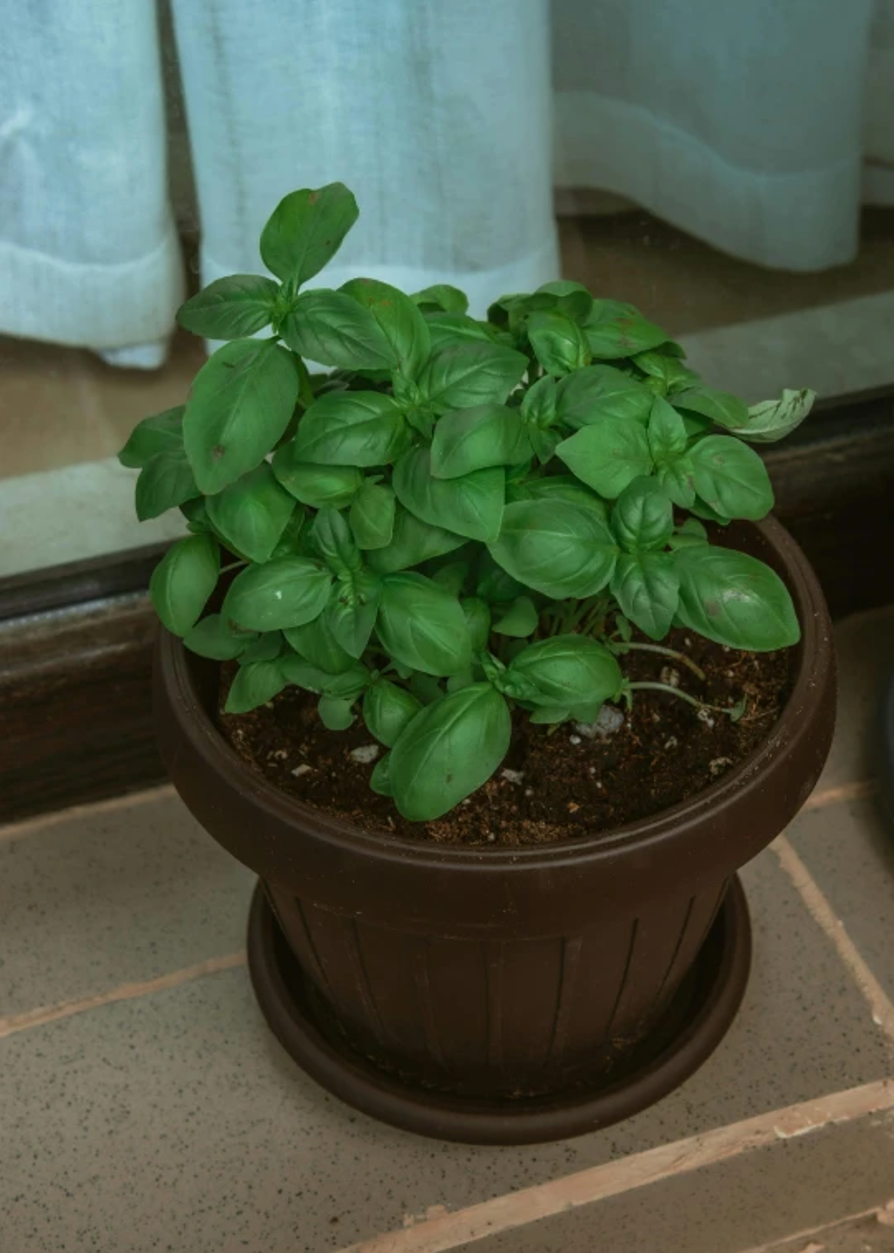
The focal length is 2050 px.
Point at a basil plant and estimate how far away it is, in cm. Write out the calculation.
Position in the image: (447, 502)
Edges: (124, 447), (780, 581)
Size in the image = √((780 − 124)² + (581 − 447)²) = 670 px
Actual size ≈ 23.2 cm
Distance = focal length × actual size / size in the image = 2050 × 23.2 / 670 = 71.0 cm
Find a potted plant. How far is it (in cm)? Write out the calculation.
Position in the image: (479, 681)
Edges: (340, 184), (578, 1131)
Size in the image = √((578 − 340)² + (1131 − 184)²) = 976 px
Actual size ≈ 35.2 cm
Distance = focal length × actual size / size in the image = 2050 × 35.2 / 976 = 73.9 cm
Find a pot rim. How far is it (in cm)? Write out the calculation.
Position in the image: (576, 844)
Edges: (254, 800), (820, 705)
Size in the image = √((820 − 254)² + (800 − 705)²) = 574 px
Actual size ≈ 20.9 cm
Distance = focal length × actual size / size in the image = 2050 × 20.9 / 574 = 74.6 cm
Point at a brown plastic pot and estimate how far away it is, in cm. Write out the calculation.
Position in the image: (504, 912)
Edges: (255, 957), (802, 803)
Size in the image = √((802 − 255)² + (957 − 803)²) = 568 px
Actual size ≈ 21.2 cm
Distance = focal length × actual size / size in the image = 2050 × 21.2 / 568 = 76.5 cm
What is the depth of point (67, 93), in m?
0.842
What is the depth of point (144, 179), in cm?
88.0
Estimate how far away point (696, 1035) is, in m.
0.879
